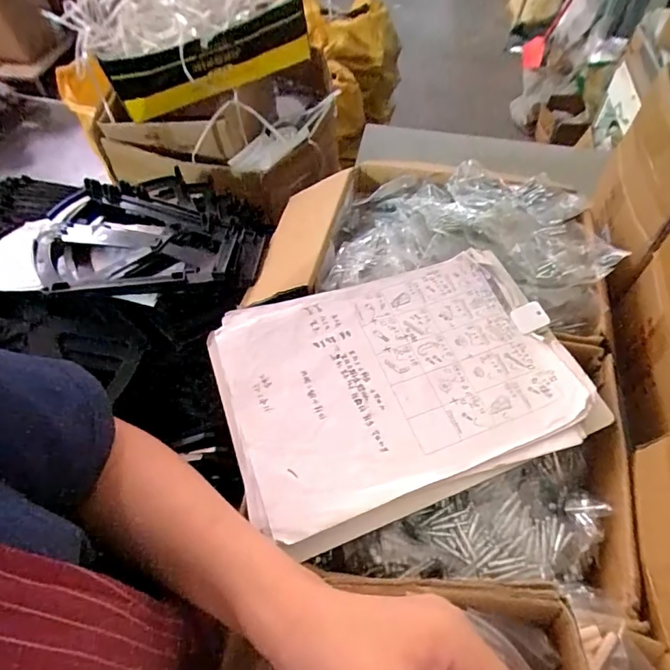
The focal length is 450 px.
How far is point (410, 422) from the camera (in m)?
0.41
